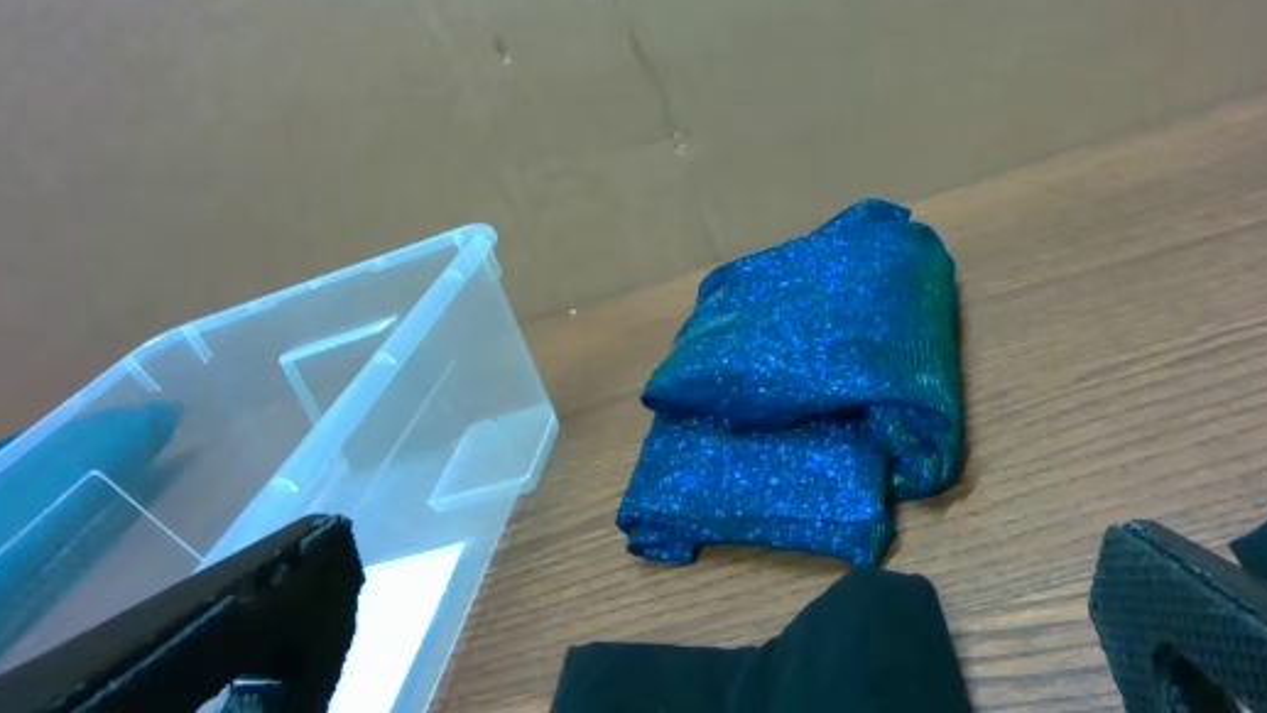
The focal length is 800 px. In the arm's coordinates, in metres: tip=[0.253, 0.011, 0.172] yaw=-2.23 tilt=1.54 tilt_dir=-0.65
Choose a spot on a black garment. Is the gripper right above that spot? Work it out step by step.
Black garment: pixel (861, 660)
Spot straight below the gripper: below the image
Offset right in the image ≈ -0.015 m
Offset up in the image ≈ 0.115 m
Image right, in the arm's axes = (cos(yaw), sin(yaw)) = (cos(-2.23), sin(-2.23)) = (-0.612, -0.790)
Image up, in the arm's axes = (-sin(yaw), cos(yaw)) = (0.790, -0.612)
Move = offset right × image right + offset up × image up = -0.015 × (-0.612, -0.790) + 0.115 × (0.790, -0.612) = (0.100, -0.059) m
Goal = tip + move = (0.253, 0.011) + (0.100, -0.059) = (0.353, -0.048) m
Distance to move = √(0.100² + (-0.059)²) = 0.116 m
Lined up (within 0.02 m)? 0.116 ≥ 0.02, so no
